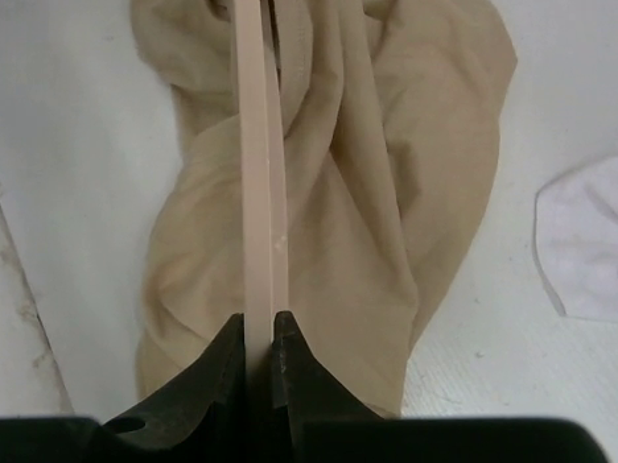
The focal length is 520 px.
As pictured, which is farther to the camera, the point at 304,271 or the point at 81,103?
the point at 81,103

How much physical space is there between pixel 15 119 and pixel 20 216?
78 millimetres

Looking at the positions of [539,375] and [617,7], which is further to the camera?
[617,7]

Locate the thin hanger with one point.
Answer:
(251, 135)

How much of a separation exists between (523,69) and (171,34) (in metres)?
0.27

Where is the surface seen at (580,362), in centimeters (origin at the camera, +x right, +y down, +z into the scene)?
(17.1, 8.3, 33.1)

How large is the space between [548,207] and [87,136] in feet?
1.07

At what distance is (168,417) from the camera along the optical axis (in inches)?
2.93

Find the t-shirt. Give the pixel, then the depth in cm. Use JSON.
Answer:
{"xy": [373, 187], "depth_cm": 30.6}

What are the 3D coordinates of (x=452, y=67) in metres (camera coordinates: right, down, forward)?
(0.092, -0.105, 0.345)

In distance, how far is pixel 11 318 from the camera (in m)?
0.32

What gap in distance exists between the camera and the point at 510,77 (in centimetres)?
37.9

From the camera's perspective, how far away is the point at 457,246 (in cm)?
34.4

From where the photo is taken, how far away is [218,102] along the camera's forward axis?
36.7cm

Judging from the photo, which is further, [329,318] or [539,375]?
[539,375]

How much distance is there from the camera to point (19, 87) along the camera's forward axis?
37.7 centimetres

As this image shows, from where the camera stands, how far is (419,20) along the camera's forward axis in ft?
1.11

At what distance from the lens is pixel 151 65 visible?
0.39m

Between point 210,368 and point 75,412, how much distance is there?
0.823 ft
